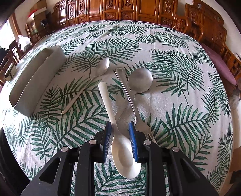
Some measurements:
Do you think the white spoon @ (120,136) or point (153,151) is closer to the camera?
It looks like point (153,151) is nearer.
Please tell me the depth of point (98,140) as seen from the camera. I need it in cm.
8.2 centimeters from the camera.
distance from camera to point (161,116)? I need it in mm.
Around 137 millimeters.
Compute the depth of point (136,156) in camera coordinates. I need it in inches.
Around 2.6 inches.
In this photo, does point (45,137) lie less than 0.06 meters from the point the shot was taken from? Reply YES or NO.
NO.
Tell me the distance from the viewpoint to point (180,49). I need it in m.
Depth: 0.242 meters.
